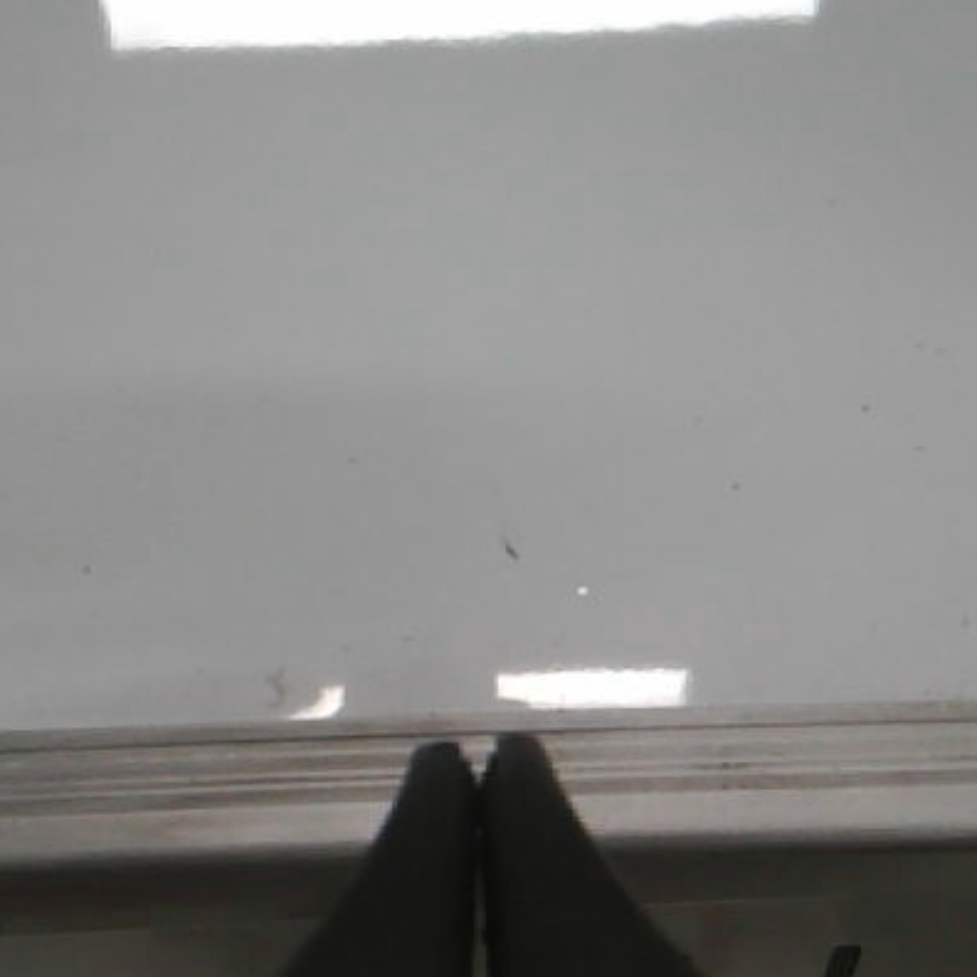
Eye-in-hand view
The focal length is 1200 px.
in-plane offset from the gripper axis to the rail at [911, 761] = right by 6.3 cm / down by 2.5 cm
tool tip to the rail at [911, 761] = 8.4 cm
